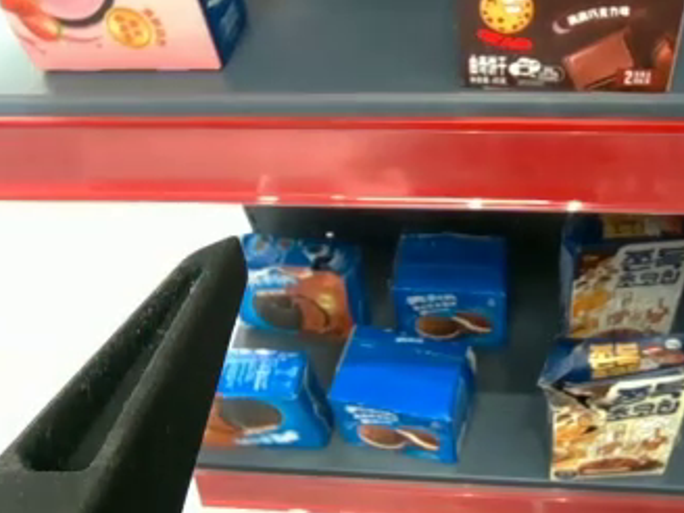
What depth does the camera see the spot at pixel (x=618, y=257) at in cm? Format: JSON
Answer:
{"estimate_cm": 53.5}
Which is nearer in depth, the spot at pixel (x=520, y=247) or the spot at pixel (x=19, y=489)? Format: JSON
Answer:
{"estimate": "spot at pixel (x=19, y=489)"}
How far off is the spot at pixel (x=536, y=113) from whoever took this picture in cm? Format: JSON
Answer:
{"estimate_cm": 24.0}
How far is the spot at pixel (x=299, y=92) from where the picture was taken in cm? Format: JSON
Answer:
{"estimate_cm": 27.1}
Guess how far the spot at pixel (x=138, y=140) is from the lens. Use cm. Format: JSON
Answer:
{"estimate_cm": 28.6}
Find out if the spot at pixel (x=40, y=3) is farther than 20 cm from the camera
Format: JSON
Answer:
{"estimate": true}
